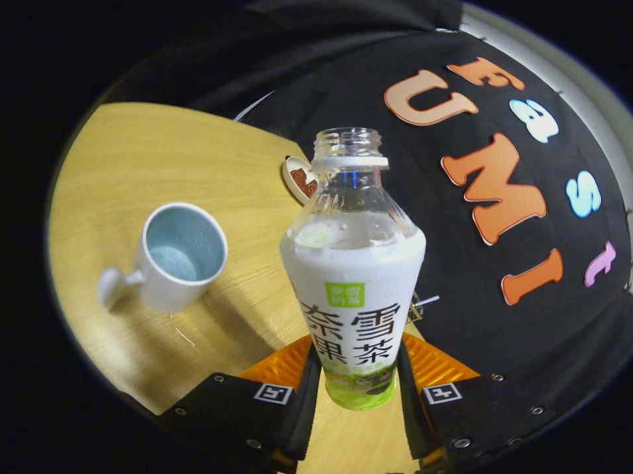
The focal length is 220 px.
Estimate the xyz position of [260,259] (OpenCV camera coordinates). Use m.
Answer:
(-0.102, 0.045, 0.378)

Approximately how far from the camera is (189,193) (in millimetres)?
335

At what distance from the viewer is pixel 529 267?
0.471 m

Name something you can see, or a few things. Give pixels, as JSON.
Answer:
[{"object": "light wooden counter", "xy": [130, 151]}]

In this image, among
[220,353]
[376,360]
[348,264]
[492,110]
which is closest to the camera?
[348,264]

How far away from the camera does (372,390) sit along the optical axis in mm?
104

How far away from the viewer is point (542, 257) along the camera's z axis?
0.440m

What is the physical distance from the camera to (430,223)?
0.628 metres

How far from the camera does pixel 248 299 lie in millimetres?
307

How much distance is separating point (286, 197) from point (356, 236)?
52.6 cm

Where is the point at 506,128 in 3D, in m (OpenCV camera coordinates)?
(0.643, -0.477, 0.450)

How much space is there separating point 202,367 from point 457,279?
74.8 cm

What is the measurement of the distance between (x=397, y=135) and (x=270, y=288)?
0.688 metres

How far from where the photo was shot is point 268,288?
13.84 inches

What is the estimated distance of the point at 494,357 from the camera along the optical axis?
1.767 ft

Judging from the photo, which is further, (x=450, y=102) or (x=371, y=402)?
(x=450, y=102)

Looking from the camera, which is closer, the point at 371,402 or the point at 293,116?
the point at 371,402

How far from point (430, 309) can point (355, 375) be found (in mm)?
716
